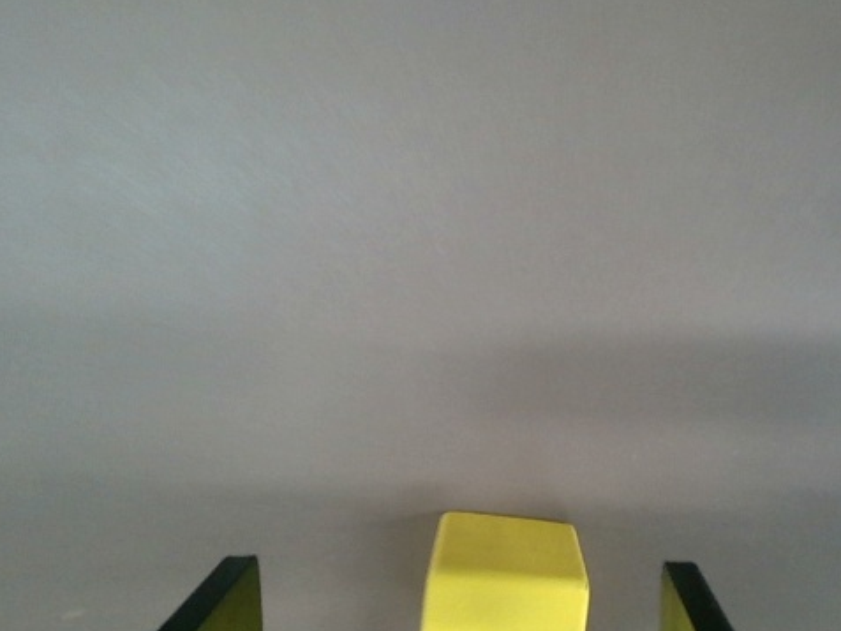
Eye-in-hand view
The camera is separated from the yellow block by 210 mm.
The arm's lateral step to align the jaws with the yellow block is 7 mm right.
